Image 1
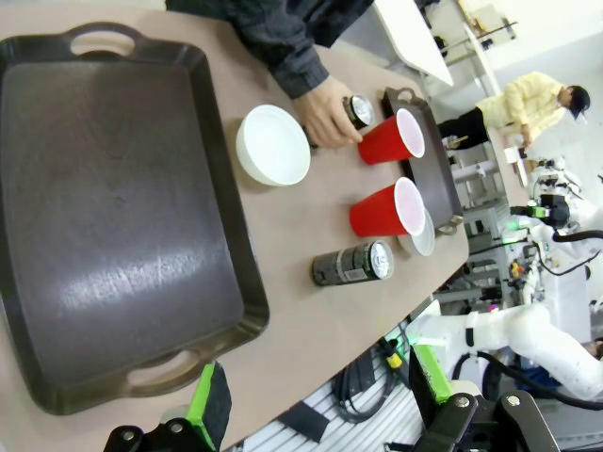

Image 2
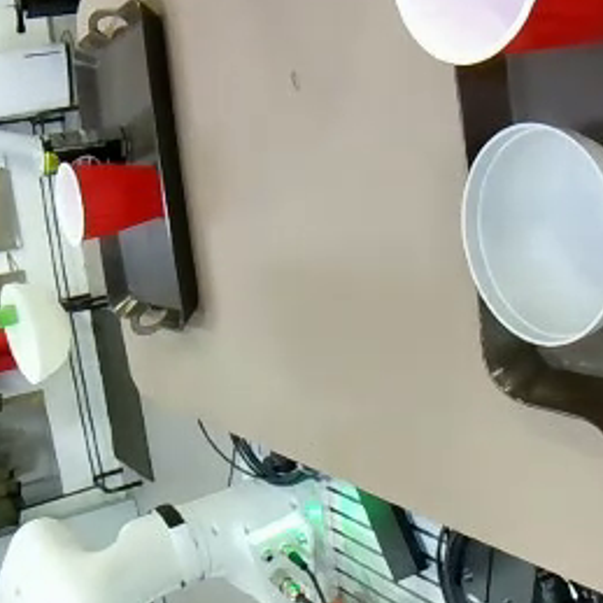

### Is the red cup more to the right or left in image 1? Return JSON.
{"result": "right"}

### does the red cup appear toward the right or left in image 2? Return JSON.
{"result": "left"}

